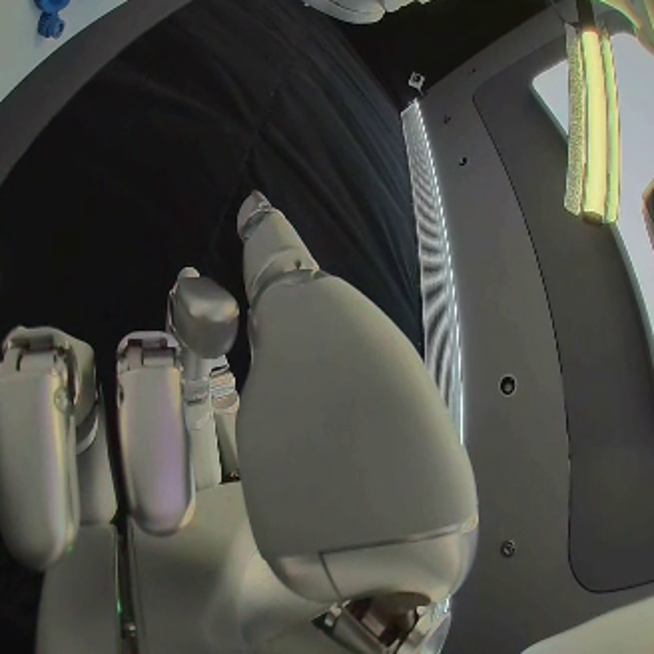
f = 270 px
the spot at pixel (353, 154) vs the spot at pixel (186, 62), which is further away The spot at pixel (353, 154).
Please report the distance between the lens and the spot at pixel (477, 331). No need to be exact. About 1.4 m.
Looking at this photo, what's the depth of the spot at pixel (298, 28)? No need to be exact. About 1.4 m.
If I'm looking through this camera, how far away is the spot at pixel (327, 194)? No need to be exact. About 1.1 m.
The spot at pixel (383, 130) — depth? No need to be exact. About 2.0 m.
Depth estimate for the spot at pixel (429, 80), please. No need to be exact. About 2.5 m.
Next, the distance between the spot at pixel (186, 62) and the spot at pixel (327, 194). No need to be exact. About 0.7 m.
